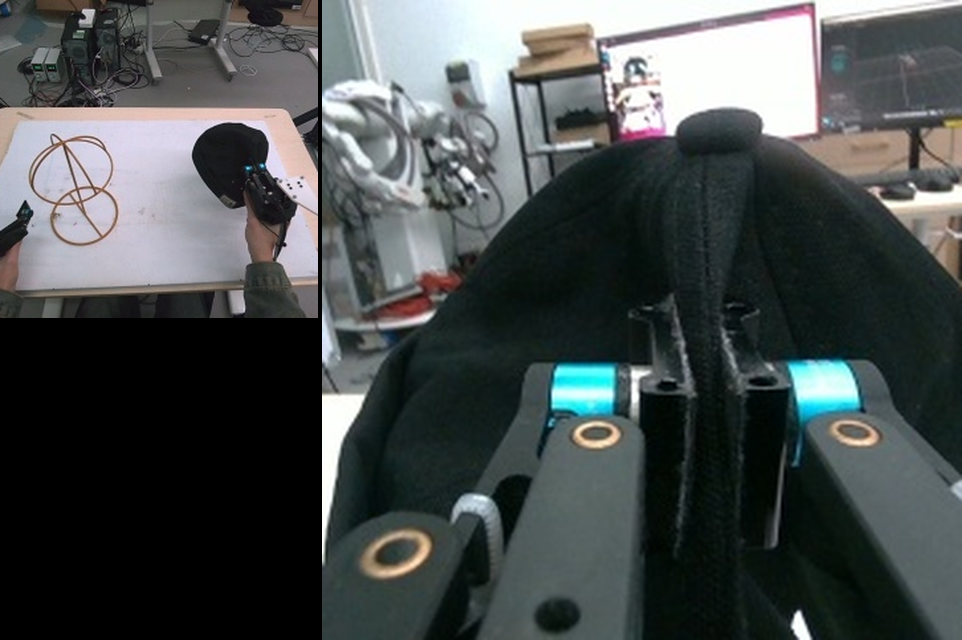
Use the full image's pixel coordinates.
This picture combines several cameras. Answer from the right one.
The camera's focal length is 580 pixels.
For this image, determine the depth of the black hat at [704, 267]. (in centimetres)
I'd say 11.2 centimetres.
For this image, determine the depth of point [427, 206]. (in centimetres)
I'd say 293.0 centimetres.
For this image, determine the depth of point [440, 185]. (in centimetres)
I'd say 298.4 centimetres.
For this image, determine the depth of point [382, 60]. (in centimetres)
I'd say 347.0 centimetres.
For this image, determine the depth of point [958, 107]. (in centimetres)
I'd say 165.1 centimetres.
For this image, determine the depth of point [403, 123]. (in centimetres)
I'd say 294.2 centimetres.
